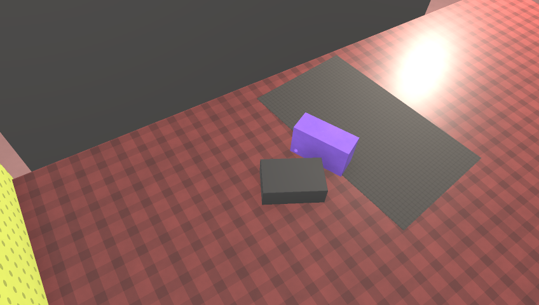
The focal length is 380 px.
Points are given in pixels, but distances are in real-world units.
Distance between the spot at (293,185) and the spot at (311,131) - 0.119 m
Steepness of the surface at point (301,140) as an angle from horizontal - 90 degrees
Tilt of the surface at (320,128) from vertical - 90 degrees
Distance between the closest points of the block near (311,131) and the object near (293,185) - 0.010 m
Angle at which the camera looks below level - 52 degrees
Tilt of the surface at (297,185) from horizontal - 0 degrees
